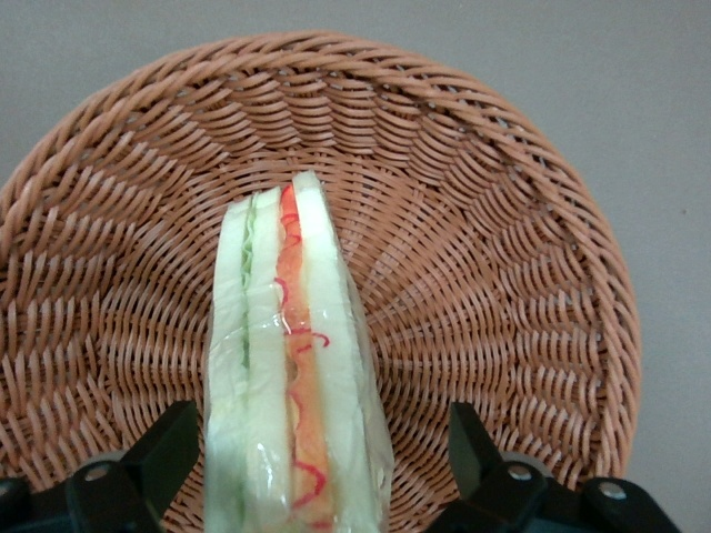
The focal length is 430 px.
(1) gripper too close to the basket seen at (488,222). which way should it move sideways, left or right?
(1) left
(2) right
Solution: (1)
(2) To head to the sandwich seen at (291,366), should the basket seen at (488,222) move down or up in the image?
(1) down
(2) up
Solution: (1)
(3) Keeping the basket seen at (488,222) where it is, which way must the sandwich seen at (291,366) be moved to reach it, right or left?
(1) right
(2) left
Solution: (1)
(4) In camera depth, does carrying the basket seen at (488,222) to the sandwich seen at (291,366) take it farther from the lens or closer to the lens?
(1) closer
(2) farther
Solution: (1)
